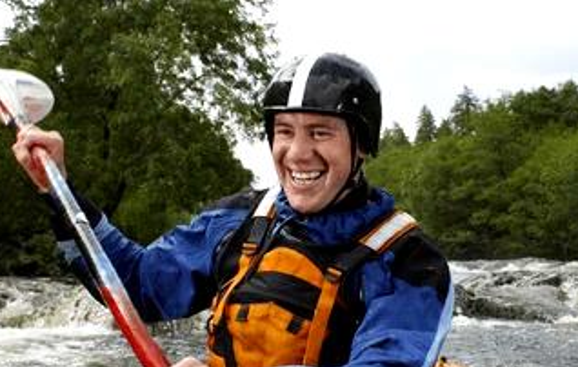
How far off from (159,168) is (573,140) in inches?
1335

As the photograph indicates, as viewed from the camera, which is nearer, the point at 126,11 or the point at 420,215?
the point at 126,11

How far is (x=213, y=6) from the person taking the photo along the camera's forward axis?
19.9 m

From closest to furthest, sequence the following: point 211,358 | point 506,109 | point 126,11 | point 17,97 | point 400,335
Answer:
point 400,335 → point 211,358 → point 17,97 → point 126,11 → point 506,109

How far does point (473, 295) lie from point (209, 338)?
35.9 ft

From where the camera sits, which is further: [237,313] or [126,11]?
[126,11]

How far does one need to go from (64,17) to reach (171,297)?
18482mm

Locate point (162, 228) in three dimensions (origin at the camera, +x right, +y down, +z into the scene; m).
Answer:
(-3.23, 1.15, 21.29)

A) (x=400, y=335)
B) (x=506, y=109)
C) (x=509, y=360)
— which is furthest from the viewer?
(x=506, y=109)

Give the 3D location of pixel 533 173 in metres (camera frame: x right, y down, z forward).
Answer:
(14.74, -0.61, 48.98)

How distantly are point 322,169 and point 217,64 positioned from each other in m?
18.3

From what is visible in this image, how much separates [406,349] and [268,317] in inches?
19.0

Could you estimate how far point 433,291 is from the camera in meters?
2.49

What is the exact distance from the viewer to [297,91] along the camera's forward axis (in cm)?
277

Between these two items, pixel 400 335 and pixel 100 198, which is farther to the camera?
pixel 100 198

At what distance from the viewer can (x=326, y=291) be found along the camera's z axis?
8.43ft

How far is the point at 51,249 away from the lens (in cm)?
1928

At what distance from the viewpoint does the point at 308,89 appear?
2.76 metres

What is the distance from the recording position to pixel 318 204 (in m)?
2.76

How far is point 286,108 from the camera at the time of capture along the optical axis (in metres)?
2.78

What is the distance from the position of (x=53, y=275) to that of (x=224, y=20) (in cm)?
729

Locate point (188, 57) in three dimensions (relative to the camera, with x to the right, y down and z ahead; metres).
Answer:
(-2.29, -2.88, 18.95)

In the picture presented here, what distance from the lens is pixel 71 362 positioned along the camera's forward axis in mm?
7702
